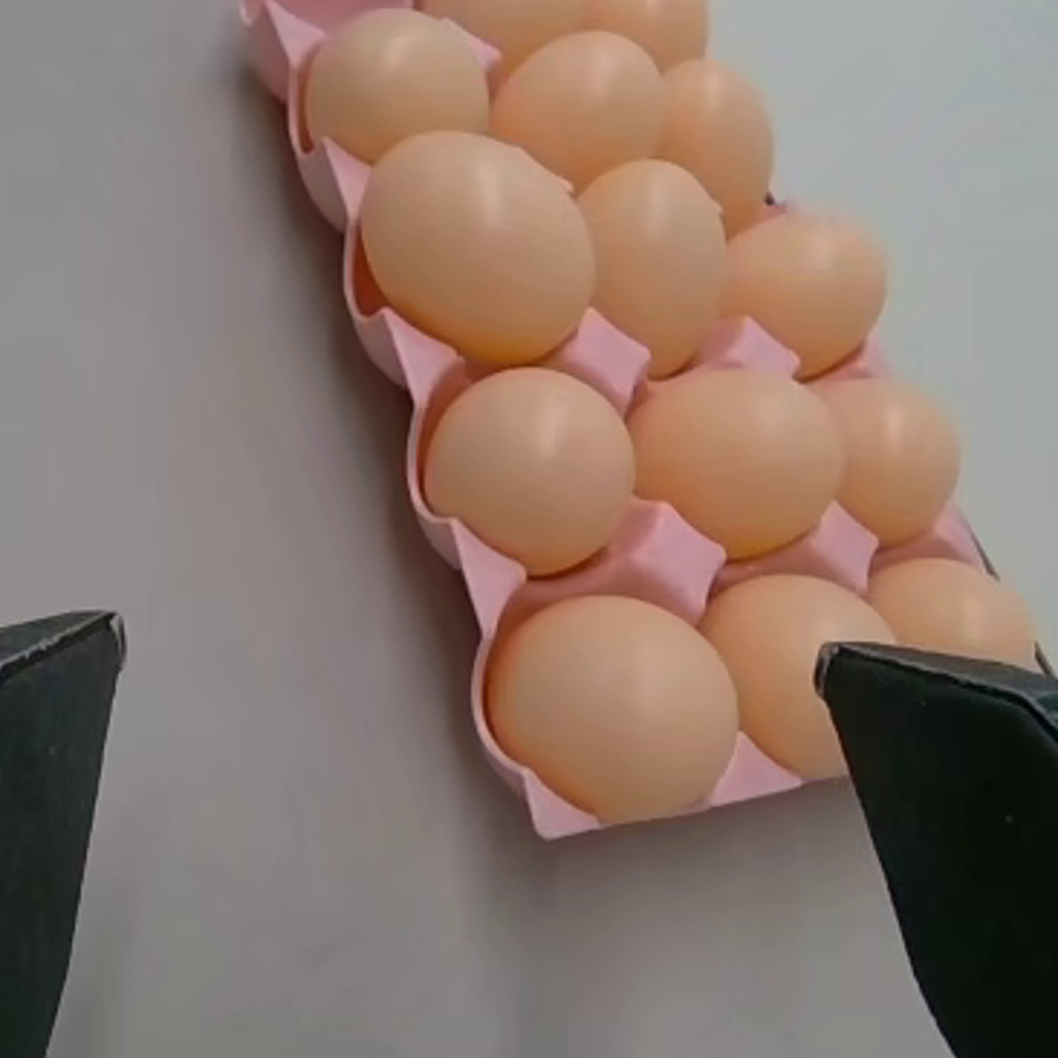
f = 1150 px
(1) Give me the range from the camera to the egg @ [611, 695]. (Unit: mm)
Solution: 190 mm
(2) Planning a pinch grasp on the egg @ [611, 695]: how wide is it? (Unit: mm)
Solution: 42 mm
